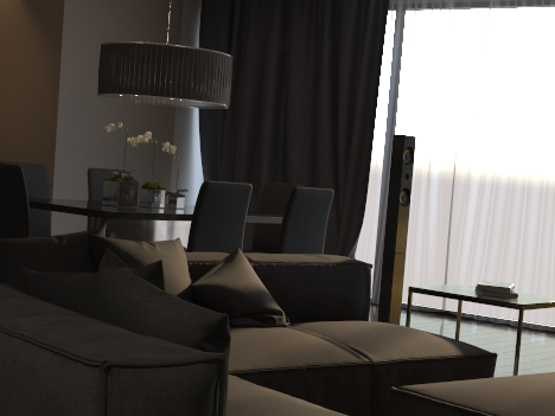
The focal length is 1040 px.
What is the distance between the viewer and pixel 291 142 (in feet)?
29.4

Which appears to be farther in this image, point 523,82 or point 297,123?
point 297,123

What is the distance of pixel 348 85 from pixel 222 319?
21.6 ft

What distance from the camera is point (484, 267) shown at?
26.4 ft

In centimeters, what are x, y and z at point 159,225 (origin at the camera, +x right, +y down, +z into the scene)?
(-72, 11, 642)

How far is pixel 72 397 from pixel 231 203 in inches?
146

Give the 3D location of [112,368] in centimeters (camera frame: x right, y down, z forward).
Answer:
(-30, 29, 188)

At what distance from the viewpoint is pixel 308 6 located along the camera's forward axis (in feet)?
29.2

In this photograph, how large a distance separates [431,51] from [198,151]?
2.51m

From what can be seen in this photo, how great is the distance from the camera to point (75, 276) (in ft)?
8.92

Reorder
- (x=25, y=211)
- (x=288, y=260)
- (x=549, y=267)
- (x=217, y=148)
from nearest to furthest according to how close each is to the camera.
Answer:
(x=288, y=260), (x=25, y=211), (x=549, y=267), (x=217, y=148)

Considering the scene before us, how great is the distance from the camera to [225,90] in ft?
20.8

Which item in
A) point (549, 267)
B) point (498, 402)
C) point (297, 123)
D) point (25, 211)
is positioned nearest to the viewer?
point (498, 402)

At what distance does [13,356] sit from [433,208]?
254 inches

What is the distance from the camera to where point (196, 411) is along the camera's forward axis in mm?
1961

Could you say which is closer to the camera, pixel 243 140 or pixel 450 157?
pixel 450 157

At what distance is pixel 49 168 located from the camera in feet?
27.9

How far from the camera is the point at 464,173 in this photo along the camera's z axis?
8.23 m

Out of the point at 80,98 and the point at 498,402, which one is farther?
the point at 80,98

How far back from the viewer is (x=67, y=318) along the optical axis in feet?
7.40

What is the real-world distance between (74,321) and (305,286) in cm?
237

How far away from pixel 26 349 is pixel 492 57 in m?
6.52

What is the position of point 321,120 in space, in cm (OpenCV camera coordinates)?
(38, -73, 879)
